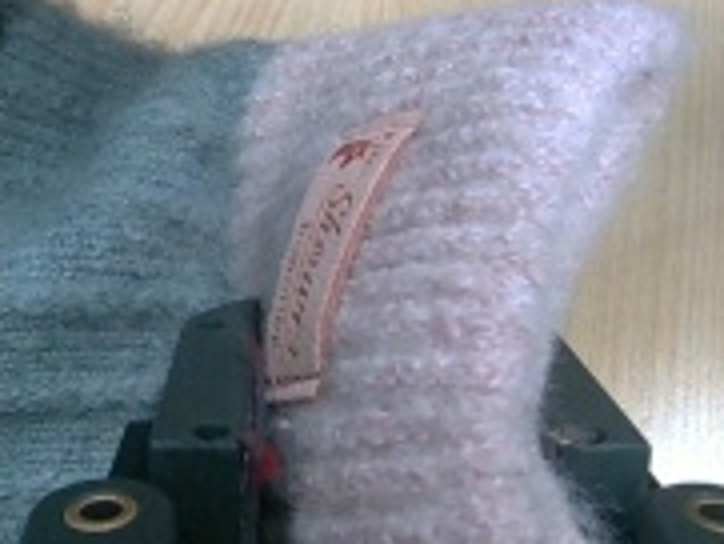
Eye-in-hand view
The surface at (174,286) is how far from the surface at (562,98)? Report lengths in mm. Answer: about 85 mm
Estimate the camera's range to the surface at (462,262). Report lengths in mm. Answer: about 89 mm
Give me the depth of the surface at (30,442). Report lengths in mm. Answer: about 158 mm
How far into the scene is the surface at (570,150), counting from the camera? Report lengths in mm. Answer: about 95 mm
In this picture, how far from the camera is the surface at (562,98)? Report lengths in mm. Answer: about 99 mm
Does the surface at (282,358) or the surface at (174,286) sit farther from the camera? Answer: the surface at (174,286)
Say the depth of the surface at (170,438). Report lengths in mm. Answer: about 78 mm
